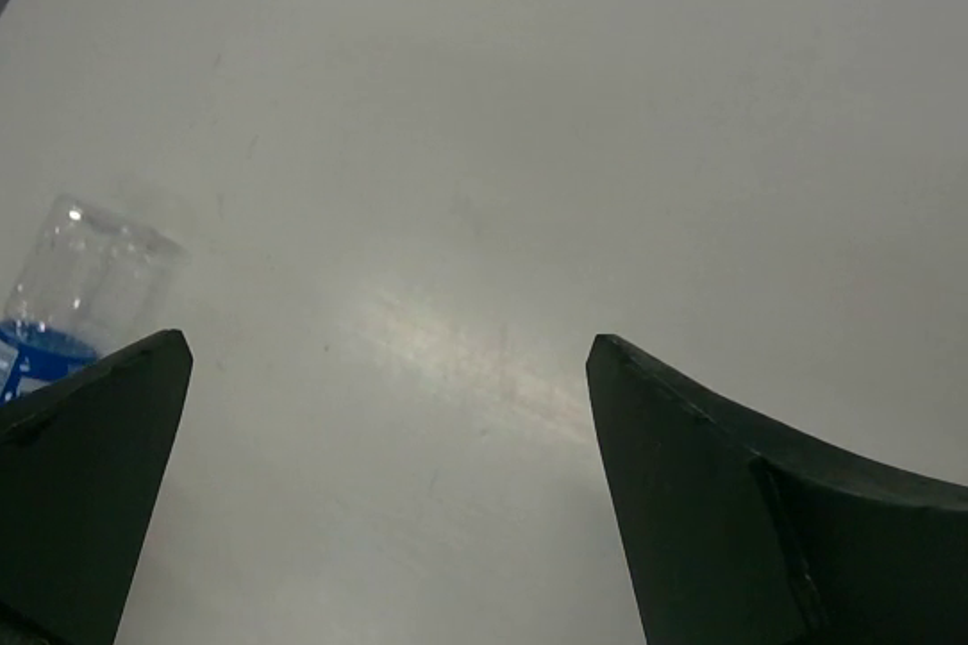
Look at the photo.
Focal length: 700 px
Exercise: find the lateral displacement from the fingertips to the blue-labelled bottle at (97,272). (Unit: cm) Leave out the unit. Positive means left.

+22.5

